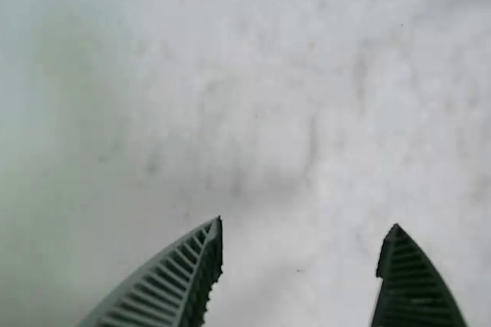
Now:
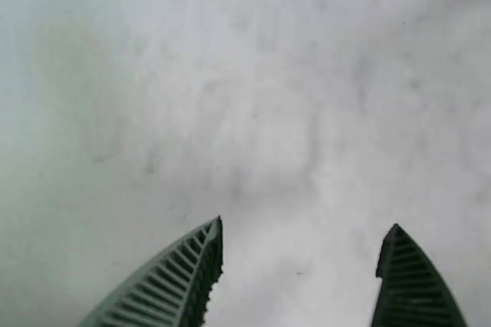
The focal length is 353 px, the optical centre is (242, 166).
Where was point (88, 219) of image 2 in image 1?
[89, 218]
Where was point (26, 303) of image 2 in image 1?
[28, 302]
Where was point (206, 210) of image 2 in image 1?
[208, 208]
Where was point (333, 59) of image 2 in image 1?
[333, 60]
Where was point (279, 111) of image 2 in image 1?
[279, 111]
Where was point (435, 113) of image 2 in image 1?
[434, 112]
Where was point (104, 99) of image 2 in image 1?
[106, 100]
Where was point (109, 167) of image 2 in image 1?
[110, 167]
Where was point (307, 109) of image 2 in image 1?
[306, 109]
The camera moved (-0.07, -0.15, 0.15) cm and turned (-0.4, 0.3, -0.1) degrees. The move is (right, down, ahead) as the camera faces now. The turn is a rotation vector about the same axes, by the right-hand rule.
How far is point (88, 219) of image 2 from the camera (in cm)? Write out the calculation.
Match in image 1: (89, 218)
Lens distortion: small
Without the rotation = (89, 218) rotated by (0.4, -0.3, 0.1) degrees = (87, 215)
Disparity in y = 215 - 219 = -4 px, too small to triangulate
Depth by eye ≈ 17.8 cm
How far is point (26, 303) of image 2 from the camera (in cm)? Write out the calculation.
Match in image 1: (28, 302)
Lens distortion: small
Without the rotation = (28, 302) rotated by (0.4, -0.3, 0.1) degrees = (26, 299)
Disparity in y = 299 - 303 = -4 px, too small to triangulate
Depth by eye ≈ 17.9 cm
